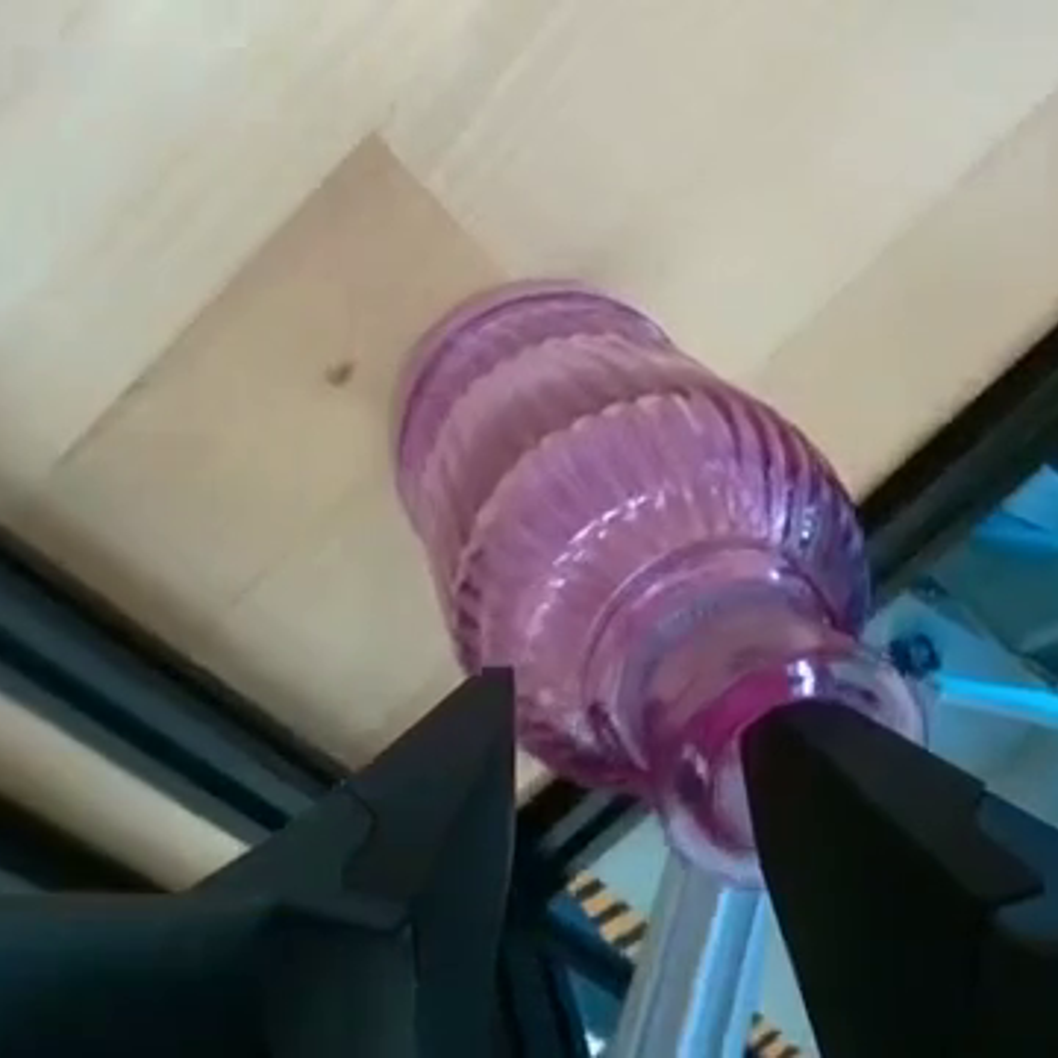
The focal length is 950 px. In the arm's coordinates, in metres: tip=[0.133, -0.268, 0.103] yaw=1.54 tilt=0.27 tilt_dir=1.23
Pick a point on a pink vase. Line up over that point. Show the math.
Pink vase: at (630, 512)
Where the gripper would land: (573, 617)
Error right in the picture ≈ 0.010 m
Error up in the picture ≈ 0.011 m
Picture right, in the arm's axes = (cos(yaw), sin(yaw)) = (cos(1.54), sin(1.54)) = (0.031, 1.000)
Picture up, in the arm's axes = (-sin(yaw), cos(yaw)) = (-1.000, 0.031)
Move = error right × picture right + error up × picture up = 0.010 × (0.031, 1.000) + 0.011 × (-1.000, 0.031) = (-0.011, 0.010) m
Goal = tip + move = (0.133, -0.268) + (-0.011, 0.010) = (0.122, -0.258) m
Length of the move = √((-0.011)² + 0.010²) = 0.015 m
Lined up before moving (within 0.02 m)? 0.015 < 0.02, so yes
